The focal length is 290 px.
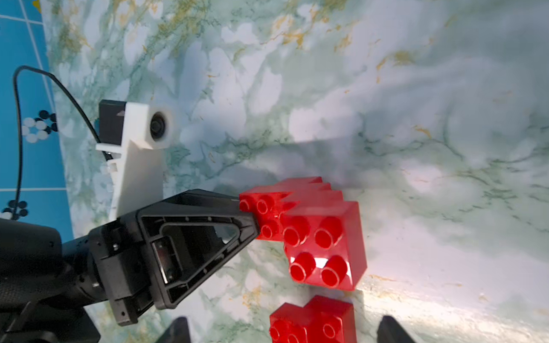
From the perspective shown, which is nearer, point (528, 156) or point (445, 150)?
point (528, 156)

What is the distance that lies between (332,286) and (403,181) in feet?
0.25

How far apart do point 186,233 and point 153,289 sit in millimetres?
41

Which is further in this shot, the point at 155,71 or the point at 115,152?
the point at 155,71

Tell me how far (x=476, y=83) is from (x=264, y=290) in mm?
205

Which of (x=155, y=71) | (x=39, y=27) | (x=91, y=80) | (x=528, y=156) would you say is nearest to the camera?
(x=528, y=156)

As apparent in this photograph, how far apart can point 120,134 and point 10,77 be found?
1.776 feet

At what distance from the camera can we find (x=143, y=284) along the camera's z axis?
0.20 meters

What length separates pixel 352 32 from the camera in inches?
7.15

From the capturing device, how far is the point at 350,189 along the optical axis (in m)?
0.19

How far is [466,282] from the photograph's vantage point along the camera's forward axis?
158 mm

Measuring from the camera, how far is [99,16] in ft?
1.26

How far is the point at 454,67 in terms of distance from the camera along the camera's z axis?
5.96 inches

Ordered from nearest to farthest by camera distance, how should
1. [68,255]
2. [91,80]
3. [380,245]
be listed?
[380,245], [68,255], [91,80]

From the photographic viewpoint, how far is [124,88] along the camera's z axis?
1.195ft

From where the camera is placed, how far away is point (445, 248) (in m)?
0.16

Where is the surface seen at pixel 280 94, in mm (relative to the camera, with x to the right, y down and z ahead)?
(5, -55, 219)

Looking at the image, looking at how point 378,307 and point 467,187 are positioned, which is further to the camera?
point 378,307

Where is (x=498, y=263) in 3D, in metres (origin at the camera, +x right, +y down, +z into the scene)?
(0.117, 0.045, 0.149)

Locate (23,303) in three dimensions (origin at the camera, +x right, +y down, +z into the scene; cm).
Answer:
(-17.6, 8.6, 20.2)

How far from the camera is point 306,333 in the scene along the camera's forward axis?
18.5 centimetres

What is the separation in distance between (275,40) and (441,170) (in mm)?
142

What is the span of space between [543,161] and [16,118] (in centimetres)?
76.2
